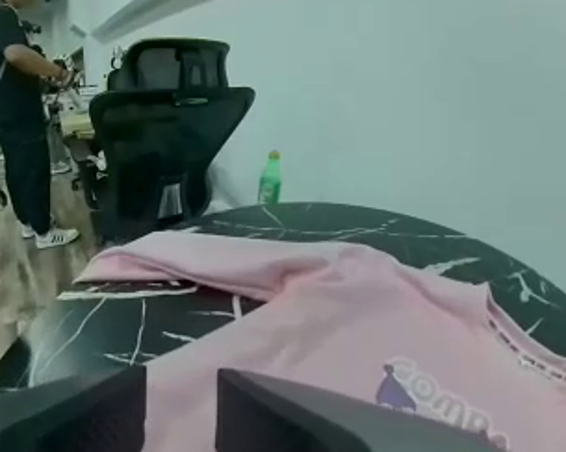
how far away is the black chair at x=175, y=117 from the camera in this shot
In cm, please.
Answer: 72.9 cm
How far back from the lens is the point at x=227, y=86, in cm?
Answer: 81.5 cm
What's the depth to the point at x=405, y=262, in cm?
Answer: 40.4 cm
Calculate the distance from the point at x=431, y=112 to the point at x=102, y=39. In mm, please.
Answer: 3331 mm
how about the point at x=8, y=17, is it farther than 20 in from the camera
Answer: yes
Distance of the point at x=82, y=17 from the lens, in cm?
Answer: 225.0 cm
